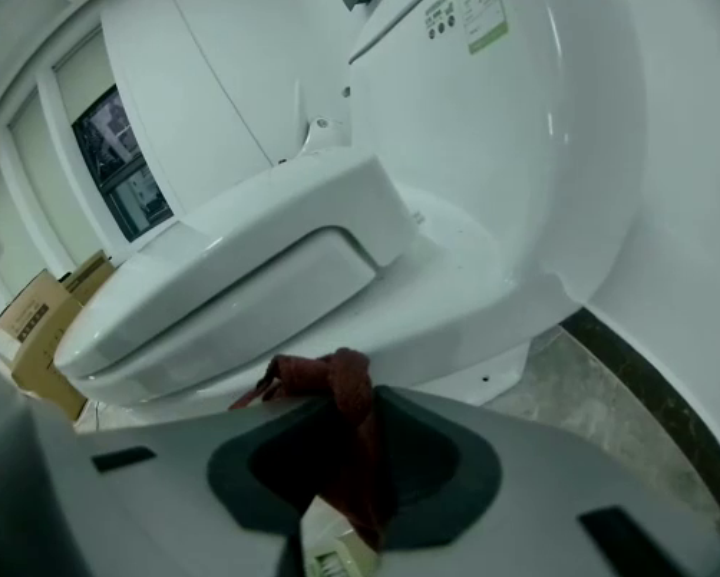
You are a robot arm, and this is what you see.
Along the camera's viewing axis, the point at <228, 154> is 134 cm out.
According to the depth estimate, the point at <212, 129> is 121 cm from the camera.
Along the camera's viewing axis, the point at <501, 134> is 11 cm out.
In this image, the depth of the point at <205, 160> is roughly 130 cm.
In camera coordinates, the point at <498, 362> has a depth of 37 cm.
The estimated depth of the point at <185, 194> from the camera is 138 cm.
